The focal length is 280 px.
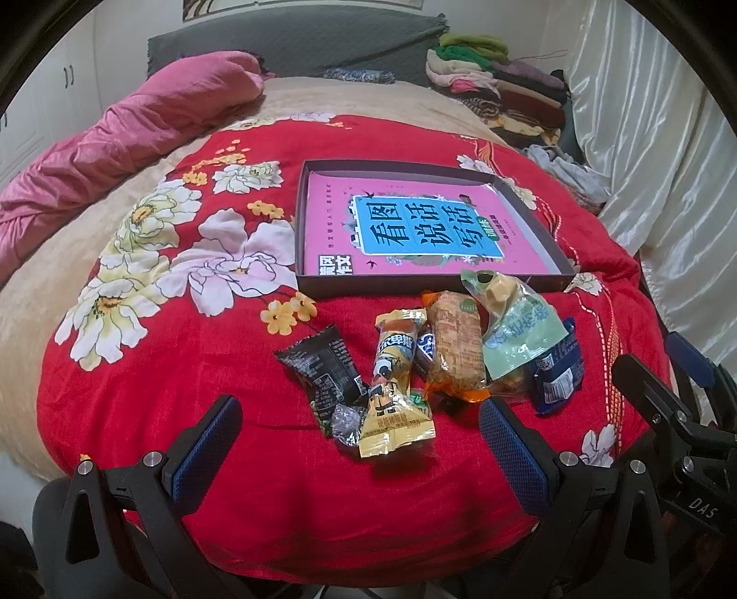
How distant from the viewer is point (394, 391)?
0.476 ft

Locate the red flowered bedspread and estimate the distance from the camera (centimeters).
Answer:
(138, 369), 17.7 centimeters

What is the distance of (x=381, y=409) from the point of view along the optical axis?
0.456ft

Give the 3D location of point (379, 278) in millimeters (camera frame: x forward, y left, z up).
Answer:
(222, -13, 29)

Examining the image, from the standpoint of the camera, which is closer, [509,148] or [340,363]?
[340,363]

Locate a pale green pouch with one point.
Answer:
(521, 332)

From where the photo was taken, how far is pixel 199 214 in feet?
0.903

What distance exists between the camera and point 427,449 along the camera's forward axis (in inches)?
6.89

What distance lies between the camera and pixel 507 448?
0.265 feet

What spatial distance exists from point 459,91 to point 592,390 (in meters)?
1.733

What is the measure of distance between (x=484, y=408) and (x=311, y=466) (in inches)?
4.64

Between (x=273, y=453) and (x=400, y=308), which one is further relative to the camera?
(x=400, y=308)

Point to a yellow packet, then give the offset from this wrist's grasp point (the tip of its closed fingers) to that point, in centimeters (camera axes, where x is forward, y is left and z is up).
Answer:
[392, 392], offset (1.4, -1.5, -0.5)

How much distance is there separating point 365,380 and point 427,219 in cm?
21.6

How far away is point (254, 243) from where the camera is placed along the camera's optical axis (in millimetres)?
276

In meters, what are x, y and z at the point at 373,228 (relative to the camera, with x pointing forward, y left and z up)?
(0.304, -0.012, 0.097)

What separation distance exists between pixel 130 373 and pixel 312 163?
330mm

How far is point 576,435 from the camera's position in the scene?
183 mm

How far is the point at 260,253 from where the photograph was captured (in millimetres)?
275

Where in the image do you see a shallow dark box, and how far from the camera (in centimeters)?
(415, 281), 22.7 centimeters

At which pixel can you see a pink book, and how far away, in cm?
(415, 226), 31.2 cm

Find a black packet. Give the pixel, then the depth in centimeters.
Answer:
(323, 369), 17.9 centimeters

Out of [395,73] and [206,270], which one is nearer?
[206,270]
